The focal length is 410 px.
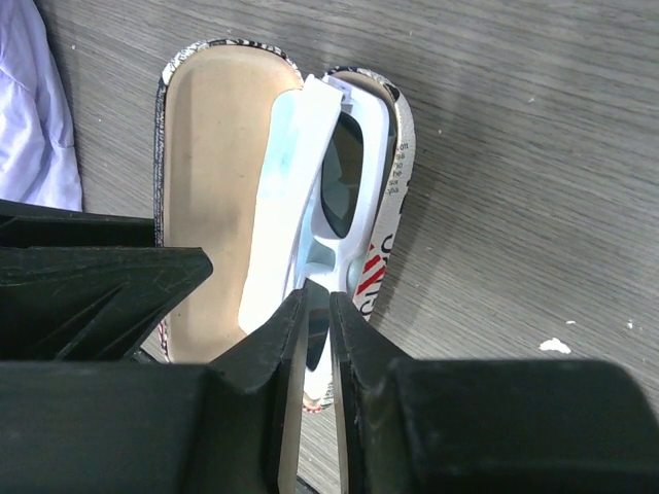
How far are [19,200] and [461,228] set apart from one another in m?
0.322

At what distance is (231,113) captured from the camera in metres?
0.154

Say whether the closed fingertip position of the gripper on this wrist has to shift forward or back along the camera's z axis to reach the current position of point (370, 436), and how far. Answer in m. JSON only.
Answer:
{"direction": "back", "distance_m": 0.095}

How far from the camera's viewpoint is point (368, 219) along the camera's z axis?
0.147 metres

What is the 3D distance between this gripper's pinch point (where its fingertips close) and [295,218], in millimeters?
31

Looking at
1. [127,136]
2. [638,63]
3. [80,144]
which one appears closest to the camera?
[638,63]

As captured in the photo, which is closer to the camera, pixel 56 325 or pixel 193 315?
pixel 56 325

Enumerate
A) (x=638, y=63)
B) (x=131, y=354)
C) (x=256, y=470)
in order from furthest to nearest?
1. (x=131, y=354)
2. (x=638, y=63)
3. (x=256, y=470)

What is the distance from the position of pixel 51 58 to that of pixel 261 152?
19.3cm

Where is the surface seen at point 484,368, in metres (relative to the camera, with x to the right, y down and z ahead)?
(0.014, 0.010, 0.035)

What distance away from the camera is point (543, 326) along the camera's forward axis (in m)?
0.161

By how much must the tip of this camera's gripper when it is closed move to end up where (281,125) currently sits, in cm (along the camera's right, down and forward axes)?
(-1.4, -6.7, 0.6)

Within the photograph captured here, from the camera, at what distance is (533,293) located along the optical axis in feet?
0.521

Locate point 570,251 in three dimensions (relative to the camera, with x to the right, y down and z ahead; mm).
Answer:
(90, 0, 147)

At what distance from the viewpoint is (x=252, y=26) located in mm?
183

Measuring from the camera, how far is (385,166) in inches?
5.42

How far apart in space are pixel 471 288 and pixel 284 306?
88mm

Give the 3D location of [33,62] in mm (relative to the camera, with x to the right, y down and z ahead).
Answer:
(-179, -117, 247)

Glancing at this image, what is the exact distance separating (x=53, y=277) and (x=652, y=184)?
0.193 m

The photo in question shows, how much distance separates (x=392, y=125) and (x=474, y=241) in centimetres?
6.3

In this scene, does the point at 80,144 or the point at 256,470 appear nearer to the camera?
the point at 256,470

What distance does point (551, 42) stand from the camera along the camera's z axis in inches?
5.08

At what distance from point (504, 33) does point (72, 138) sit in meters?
0.281

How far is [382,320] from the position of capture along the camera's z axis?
201mm

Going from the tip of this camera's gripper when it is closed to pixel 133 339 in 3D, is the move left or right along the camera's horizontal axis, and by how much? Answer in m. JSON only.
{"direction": "left", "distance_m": 0.074}

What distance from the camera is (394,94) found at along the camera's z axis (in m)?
0.129

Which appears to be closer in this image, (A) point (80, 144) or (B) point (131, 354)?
(B) point (131, 354)
